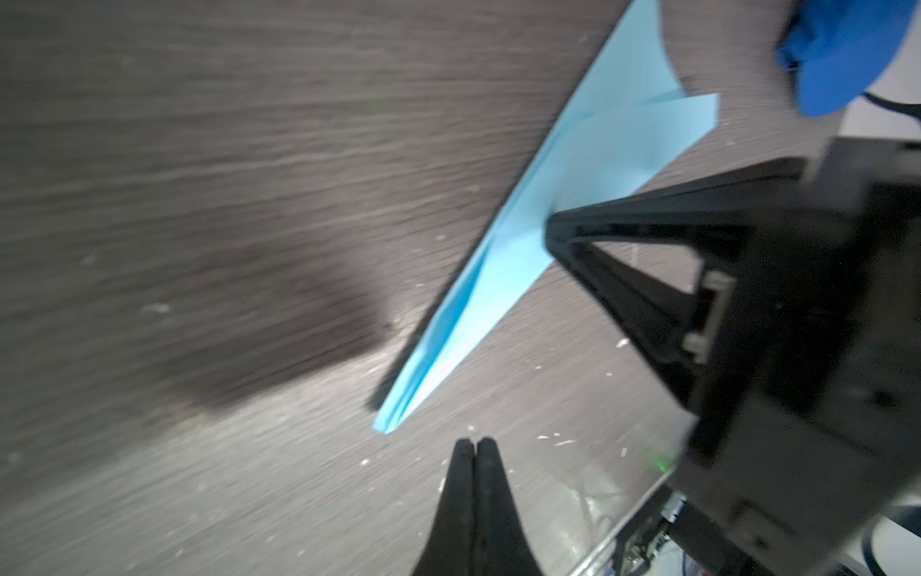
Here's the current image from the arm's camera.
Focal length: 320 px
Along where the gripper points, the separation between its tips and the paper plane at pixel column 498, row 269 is 0.057 m.
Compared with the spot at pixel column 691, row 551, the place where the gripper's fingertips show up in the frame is higher.
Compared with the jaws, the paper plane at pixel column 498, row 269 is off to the right.
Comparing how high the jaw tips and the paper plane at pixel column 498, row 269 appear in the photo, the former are lower.
